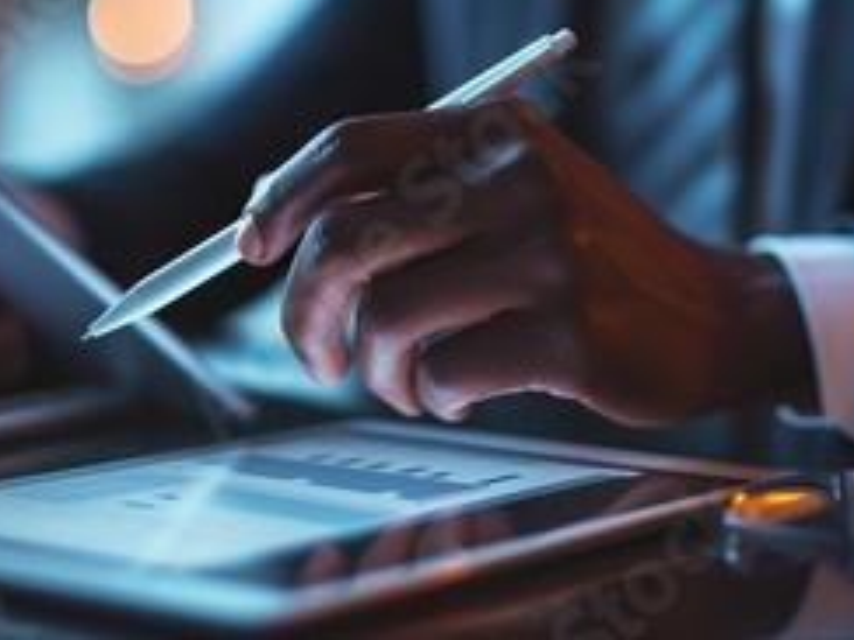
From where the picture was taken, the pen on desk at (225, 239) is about 0.716m away.
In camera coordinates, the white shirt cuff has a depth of 0.850m.
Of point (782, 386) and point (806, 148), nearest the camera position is point (782, 386).
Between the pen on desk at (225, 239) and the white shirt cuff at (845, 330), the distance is 0.220m.
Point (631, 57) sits 1.247m from the camera.
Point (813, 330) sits 0.847m from the camera.
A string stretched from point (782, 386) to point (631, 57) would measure 0.405m.
